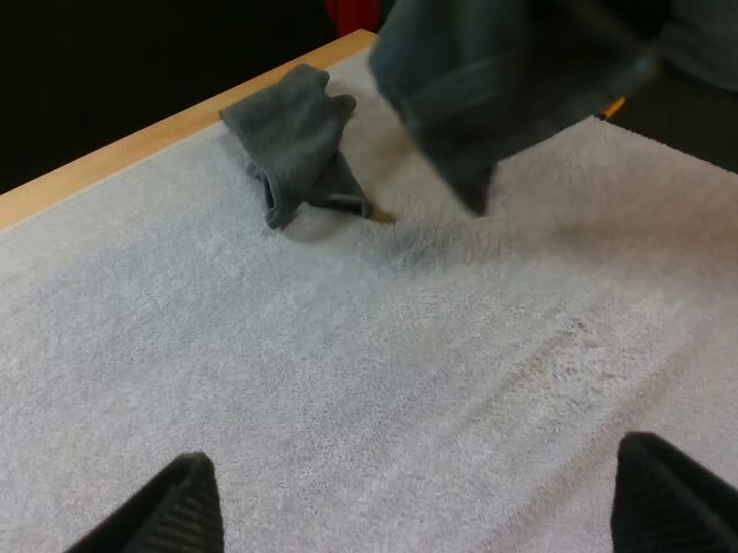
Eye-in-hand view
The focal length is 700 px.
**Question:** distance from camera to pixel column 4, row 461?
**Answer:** 43.4 centimeters

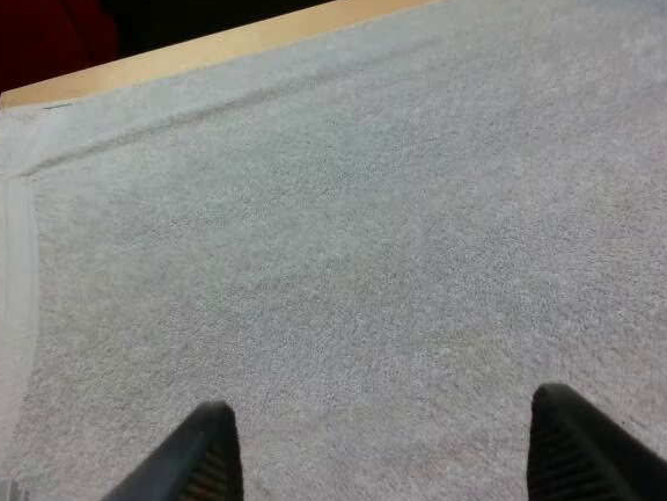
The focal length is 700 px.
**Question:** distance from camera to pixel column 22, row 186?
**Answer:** 43.0 centimeters

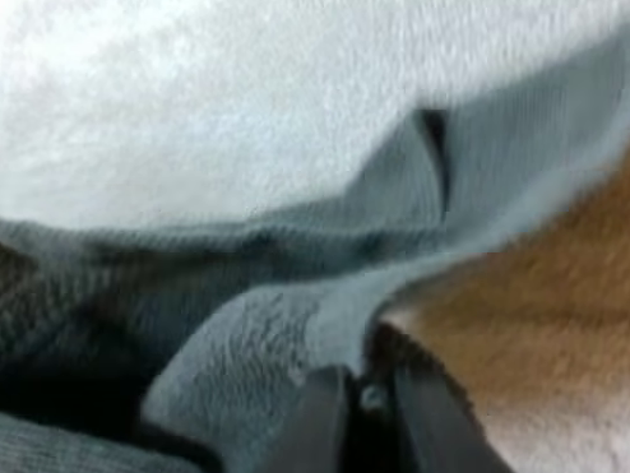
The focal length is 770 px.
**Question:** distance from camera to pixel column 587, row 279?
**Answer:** 28.4 centimeters

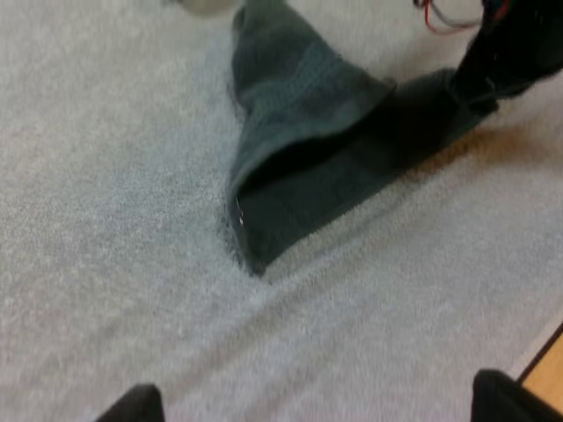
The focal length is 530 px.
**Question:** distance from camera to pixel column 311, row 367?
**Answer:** 36.7 centimeters

